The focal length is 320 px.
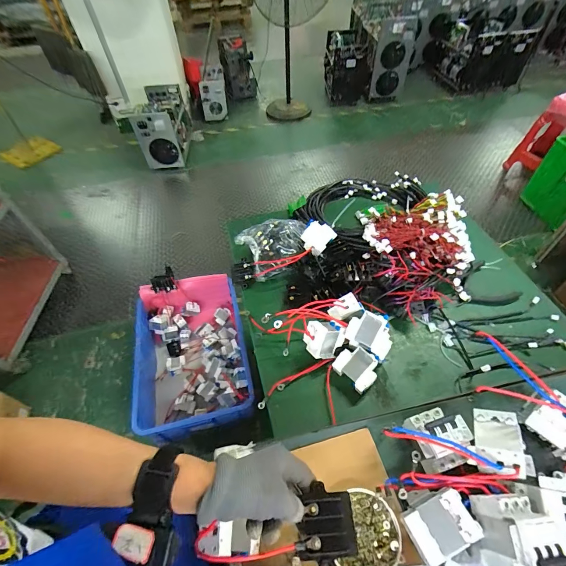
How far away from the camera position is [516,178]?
2.12 metres

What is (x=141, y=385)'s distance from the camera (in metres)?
1.21

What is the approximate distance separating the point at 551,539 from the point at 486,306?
474 mm

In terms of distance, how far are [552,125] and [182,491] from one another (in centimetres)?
284.9

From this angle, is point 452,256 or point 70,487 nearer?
point 70,487

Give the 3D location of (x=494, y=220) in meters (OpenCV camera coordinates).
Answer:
(1.283, -0.379, 1.919)

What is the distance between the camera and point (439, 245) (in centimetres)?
73.7

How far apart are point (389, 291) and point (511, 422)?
33.5cm

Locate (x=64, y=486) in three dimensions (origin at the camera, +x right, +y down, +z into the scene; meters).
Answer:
(-0.197, 0.182, 0.284)

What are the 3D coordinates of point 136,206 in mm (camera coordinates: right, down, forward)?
(-953, -496, 2051)

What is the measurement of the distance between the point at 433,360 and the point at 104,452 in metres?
0.60

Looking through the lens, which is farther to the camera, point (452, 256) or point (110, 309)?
point (110, 309)

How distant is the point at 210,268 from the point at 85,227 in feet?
3.44

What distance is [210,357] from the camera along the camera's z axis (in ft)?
4.32

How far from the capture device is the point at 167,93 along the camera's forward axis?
215.9 centimetres

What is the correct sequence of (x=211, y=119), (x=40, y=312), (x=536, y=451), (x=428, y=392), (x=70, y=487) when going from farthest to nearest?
(x=211, y=119)
(x=40, y=312)
(x=428, y=392)
(x=536, y=451)
(x=70, y=487)

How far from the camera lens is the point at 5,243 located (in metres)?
1.66

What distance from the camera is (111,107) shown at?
2.27m

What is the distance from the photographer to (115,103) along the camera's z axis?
225.9 centimetres

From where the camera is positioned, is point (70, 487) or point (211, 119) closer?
point (70, 487)

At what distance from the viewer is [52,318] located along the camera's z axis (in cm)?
159.1

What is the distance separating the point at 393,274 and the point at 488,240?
1.024 ft

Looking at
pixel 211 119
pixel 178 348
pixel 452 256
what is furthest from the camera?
pixel 211 119
